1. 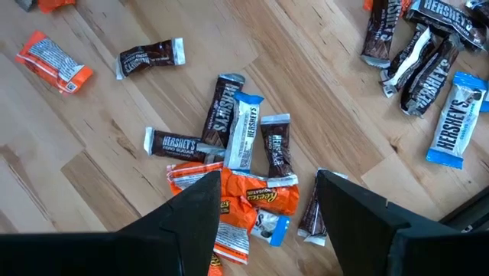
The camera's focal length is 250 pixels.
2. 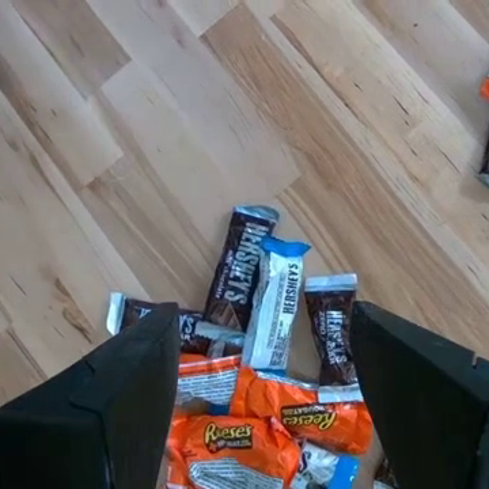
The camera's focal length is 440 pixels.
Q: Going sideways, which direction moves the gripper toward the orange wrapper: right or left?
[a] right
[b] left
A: [a] right
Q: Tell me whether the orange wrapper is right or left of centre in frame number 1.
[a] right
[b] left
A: [b] left
